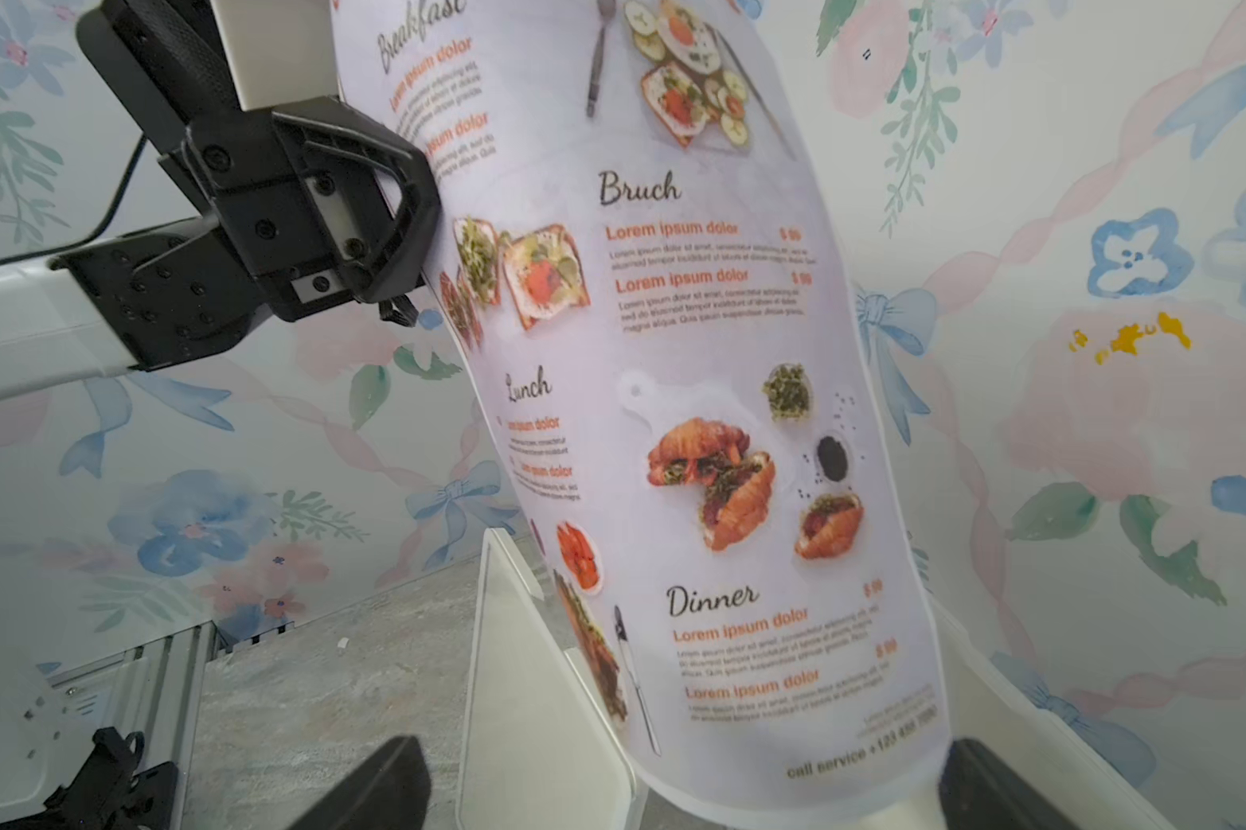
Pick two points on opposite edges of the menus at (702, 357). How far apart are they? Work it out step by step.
Actual size ≈ 12.1 cm
Endpoints: (496, 446), (849, 295)
Size in pixels = √((849 − 496)² + (446 − 295)²) = 384 px
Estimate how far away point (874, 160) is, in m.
0.533
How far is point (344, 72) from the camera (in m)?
0.186
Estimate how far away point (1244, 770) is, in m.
0.415
